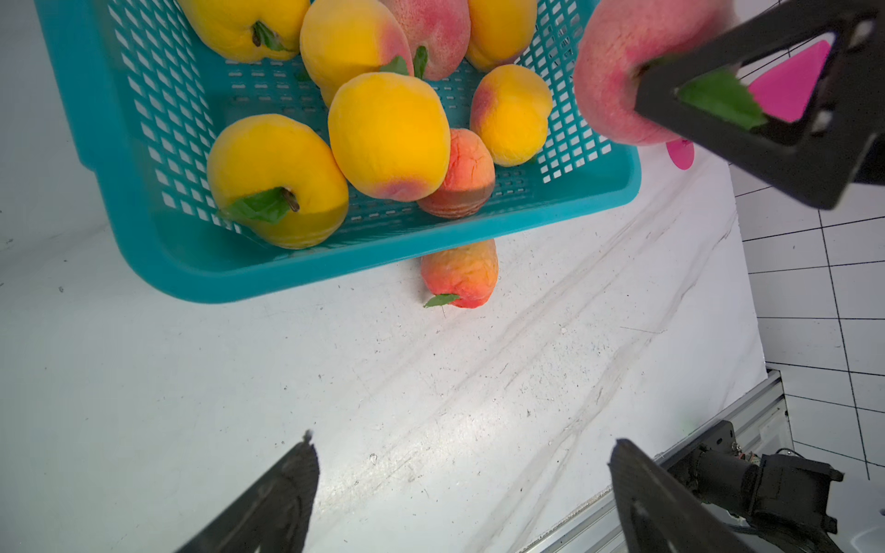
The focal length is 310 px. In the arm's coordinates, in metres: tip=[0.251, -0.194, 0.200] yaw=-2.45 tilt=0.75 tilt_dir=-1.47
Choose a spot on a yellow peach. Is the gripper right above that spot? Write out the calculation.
Yellow peach: pixel (511, 108)
Going straight down, the gripper lands at: (352, 370)
Offset right in the picture ≈ 0.111 m
Offset up in the picture ≈ 0.206 m
Picture right, in the arm's axes = (cos(yaw), sin(yaw)) = (cos(-2.45), sin(-2.45)) = (-0.770, -0.638)
Picture up, in the arm's axes = (-sin(yaw), cos(yaw)) = (0.638, -0.770)
Move = offset right × picture right + offset up × picture up = 0.111 × (-0.770, -0.638) + 0.206 × (0.638, -0.770) = (0.046, -0.229) m
New position = tip + move = (0.251, -0.194) + (0.046, -0.229) = (0.297, -0.423) m
Distance to move = √(0.046² + (-0.229)²) = 0.234 m
Lined up (within 0.02 m)? 0.234 ≥ 0.02, so no
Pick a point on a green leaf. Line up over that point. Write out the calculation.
Green leaf: pixel (444, 298)
Going straight down, the gripper lands at: (352, 370)
Offset right in the picture ≈ 0.065 m
Offset up in the picture ≈ 0.055 m
Picture right, in the arm's axes = (cos(yaw), sin(yaw)) = (cos(-2.45), sin(-2.45)) = (-0.770, -0.638)
Picture up, in the arm's axes = (-sin(yaw), cos(yaw)) = (0.638, -0.770)
Move = offset right × picture right + offset up × picture up = 0.065 × (-0.770, -0.638) + 0.055 × (0.638, -0.770) = (-0.015, -0.084) m
New position = tip + move = (0.251, -0.194) + (-0.015, -0.084) = (0.236, -0.278) m
Distance to move = √((-0.015)² + (-0.084)²) = 0.085 m
Lined up to begin with (within 0.02 m)? 0.085 ≥ 0.02, so no
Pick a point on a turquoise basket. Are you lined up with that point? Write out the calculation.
Turquoise basket: pixel (152, 93)
Going straight down, the gripper lands at: (352, 370)
Offset right in the picture ≈ -0.115 m
Offset up in the picture ≈ 0.142 m
Picture right, in the arm's axes = (cos(yaw), sin(yaw)) = (cos(-2.45), sin(-2.45)) = (-0.770, -0.638)
Picture up, in the arm's axes = (-sin(yaw), cos(yaw)) = (0.638, -0.770)
Move = offset right × picture right + offset up × picture up = -0.115 × (-0.770, -0.638) + 0.142 × (0.638, -0.770) = (0.179, -0.036) m
New position = tip + move = (0.251, -0.194) + (0.179, -0.036) = (0.430, -0.230) m
Distance to move = √(0.179² + (-0.036)²) = 0.183 m
Lined up (within 0.02 m)? 0.183 ≥ 0.02, so no
